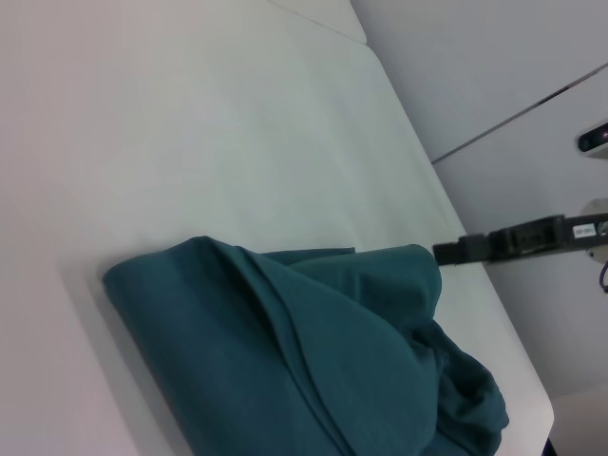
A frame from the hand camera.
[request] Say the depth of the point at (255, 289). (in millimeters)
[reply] 321 millimetres
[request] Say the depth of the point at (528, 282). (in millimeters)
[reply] 837 millimetres
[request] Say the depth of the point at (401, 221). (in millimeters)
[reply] 656 millimetres
